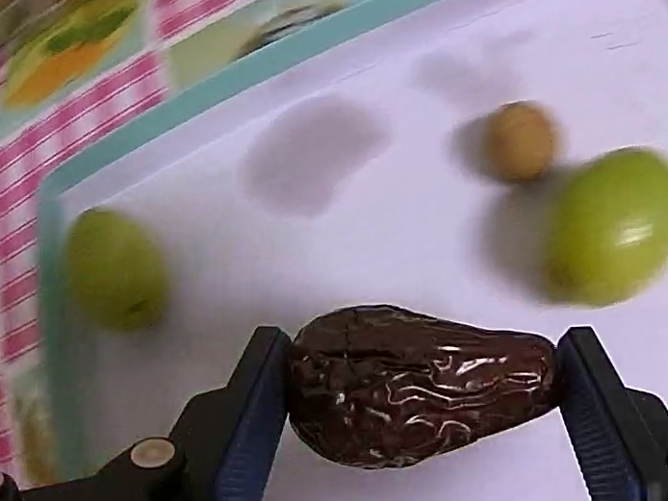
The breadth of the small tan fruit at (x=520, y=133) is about 24 mm.
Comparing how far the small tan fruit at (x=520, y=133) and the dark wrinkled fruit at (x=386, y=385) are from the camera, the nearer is the dark wrinkled fruit.
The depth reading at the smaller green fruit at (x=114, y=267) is 183 mm.
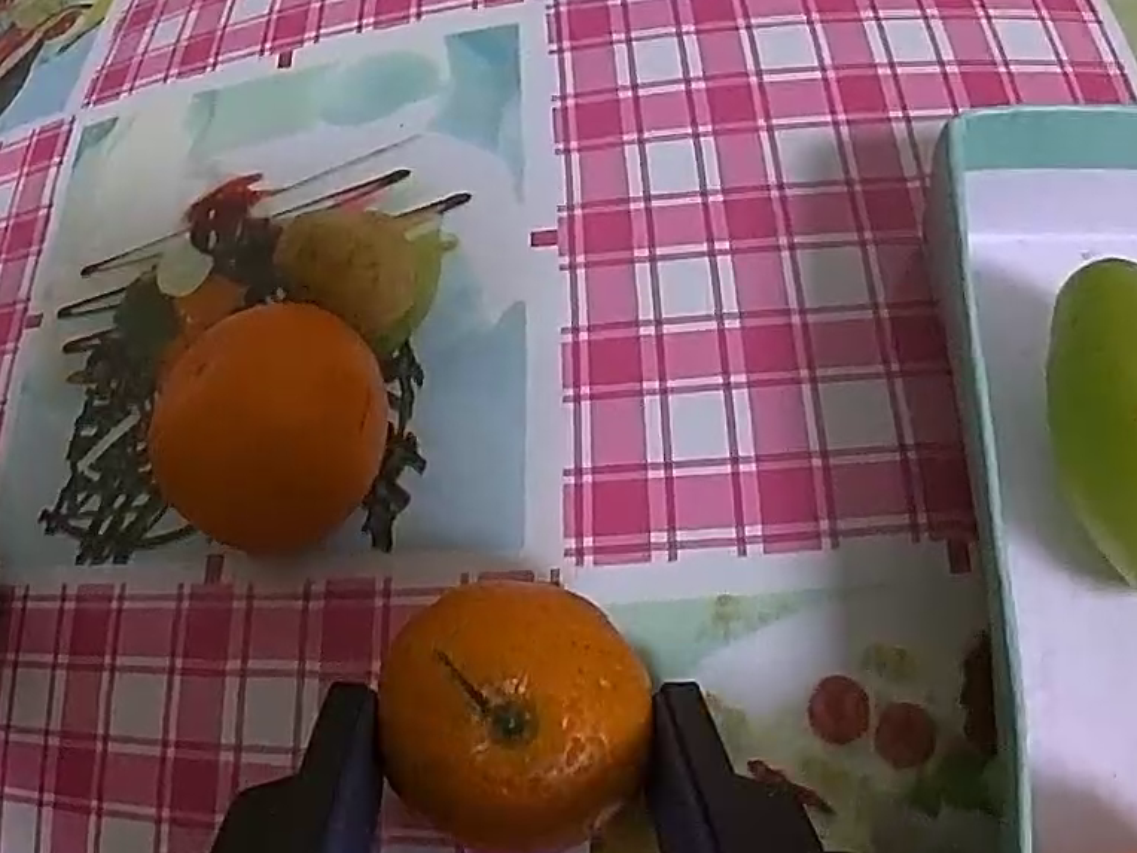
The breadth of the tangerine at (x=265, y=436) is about 39 mm.
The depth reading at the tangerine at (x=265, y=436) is 129 mm.
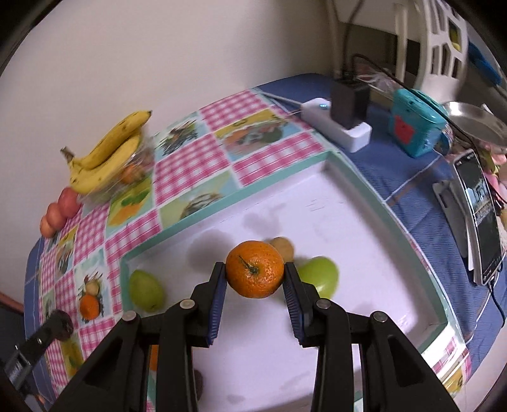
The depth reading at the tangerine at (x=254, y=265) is 108 mm.
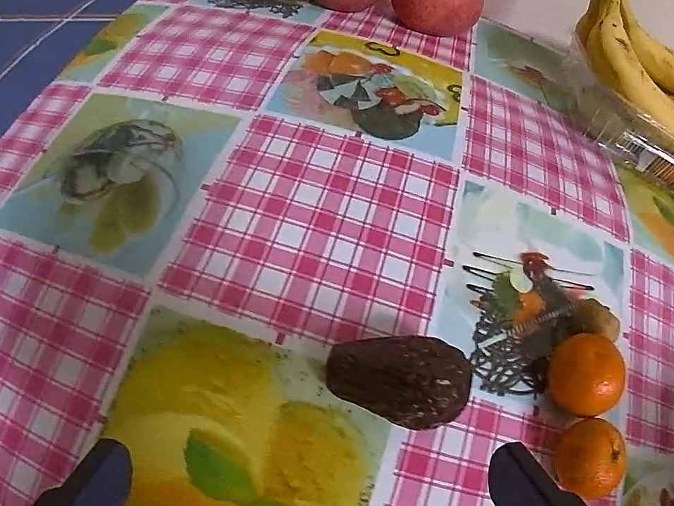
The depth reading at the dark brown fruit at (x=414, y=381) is 153 mm.
